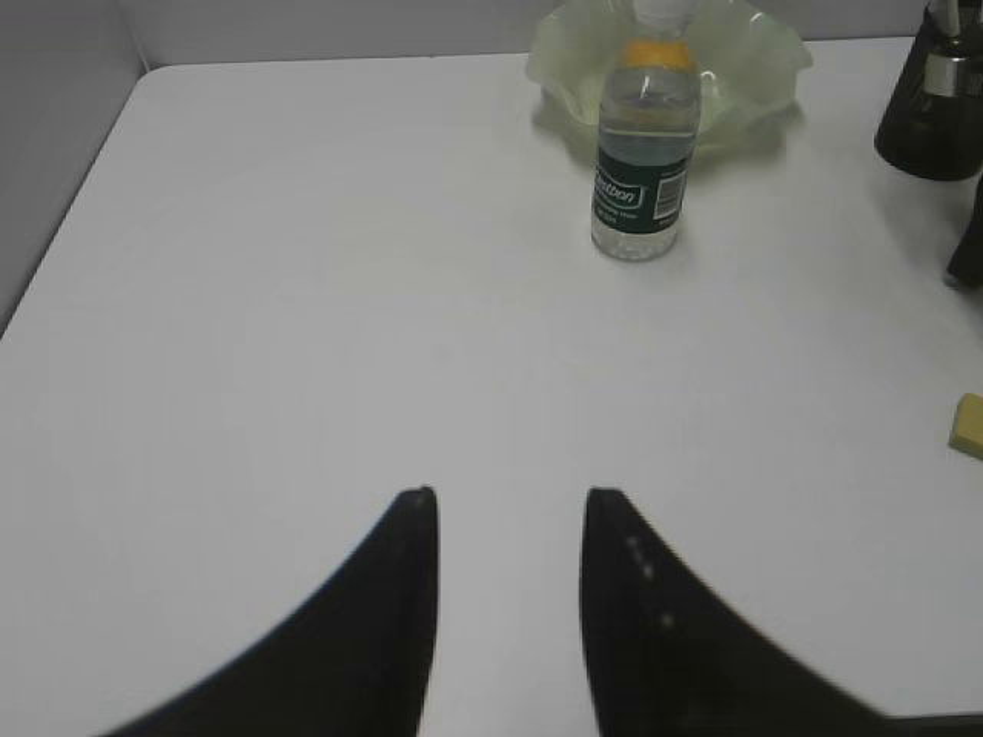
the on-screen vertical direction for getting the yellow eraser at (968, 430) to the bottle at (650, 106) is up
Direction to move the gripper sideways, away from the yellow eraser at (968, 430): left.
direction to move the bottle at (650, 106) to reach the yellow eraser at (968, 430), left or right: right
